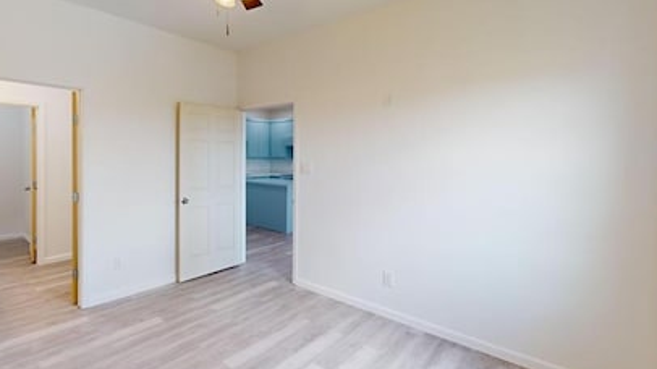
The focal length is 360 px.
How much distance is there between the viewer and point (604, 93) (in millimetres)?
2428

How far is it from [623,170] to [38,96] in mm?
5435

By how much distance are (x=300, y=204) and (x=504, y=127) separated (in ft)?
6.36

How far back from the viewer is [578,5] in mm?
2457

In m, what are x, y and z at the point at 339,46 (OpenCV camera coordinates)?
(0.05, -1.33, 3.47)

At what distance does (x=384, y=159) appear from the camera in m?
3.28

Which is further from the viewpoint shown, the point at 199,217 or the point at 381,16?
the point at 199,217

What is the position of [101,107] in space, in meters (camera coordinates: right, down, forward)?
(-2.12, -0.71, 2.98)

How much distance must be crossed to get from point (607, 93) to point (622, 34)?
12.7 inches

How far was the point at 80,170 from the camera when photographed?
2.88m

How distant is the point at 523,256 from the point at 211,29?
3.27 m

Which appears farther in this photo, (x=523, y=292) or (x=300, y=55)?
(x=300, y=55)

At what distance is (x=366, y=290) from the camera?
349cm

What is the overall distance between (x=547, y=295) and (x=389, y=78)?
1.88 m

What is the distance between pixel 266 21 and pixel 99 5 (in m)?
1.50

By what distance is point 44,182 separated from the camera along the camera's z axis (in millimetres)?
3948

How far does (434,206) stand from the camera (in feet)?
10.0

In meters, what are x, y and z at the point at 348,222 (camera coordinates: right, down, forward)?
(0.13, 0.34, 3.55)

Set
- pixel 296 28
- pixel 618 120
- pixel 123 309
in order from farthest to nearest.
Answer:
pixel 296 28 > pixel 123 309 > pixel 618 120

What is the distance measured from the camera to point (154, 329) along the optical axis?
2.76 meters

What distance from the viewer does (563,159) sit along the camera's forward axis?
2563 millimetres

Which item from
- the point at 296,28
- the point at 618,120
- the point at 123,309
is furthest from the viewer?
the point at 296,28

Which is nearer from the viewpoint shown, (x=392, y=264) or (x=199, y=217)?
(x=392, y=264)
